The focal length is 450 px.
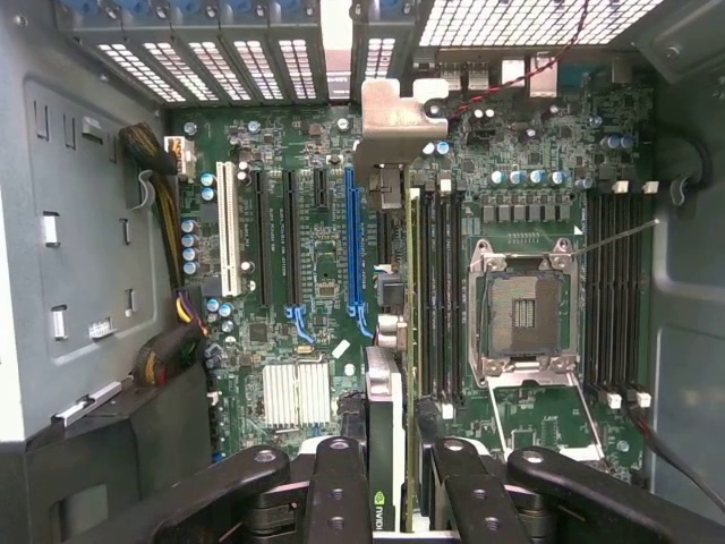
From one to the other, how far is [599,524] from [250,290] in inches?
9.76

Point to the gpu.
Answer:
(385, 413)

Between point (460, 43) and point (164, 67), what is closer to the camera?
point (164, 67)

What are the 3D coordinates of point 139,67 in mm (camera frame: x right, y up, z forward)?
(-111, 105, 221)

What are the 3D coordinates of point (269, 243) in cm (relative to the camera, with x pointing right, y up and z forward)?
(-6.1, 2.3, 29.7)

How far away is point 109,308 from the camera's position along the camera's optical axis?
0.220m

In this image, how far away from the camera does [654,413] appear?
1.017ft

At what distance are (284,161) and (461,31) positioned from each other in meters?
0.131

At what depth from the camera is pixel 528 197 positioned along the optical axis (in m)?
0.300

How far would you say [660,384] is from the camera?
30.3 centimetres

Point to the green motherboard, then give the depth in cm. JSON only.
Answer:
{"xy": [307, 339], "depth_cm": 30.0}

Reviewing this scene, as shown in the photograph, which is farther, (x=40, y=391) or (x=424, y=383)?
(x=424, y=383)

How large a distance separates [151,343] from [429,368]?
0.575ft

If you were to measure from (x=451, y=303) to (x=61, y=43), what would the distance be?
0.250m

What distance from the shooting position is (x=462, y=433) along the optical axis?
0.312 m

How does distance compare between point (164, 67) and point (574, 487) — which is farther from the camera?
point (164, 67)

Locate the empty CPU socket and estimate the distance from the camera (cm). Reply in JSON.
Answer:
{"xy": [522, 307], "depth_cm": 30.5}

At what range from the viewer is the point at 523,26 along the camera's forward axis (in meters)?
0.235

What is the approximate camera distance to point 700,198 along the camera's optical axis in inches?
10.64

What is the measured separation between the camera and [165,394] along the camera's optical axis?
8.91 inches
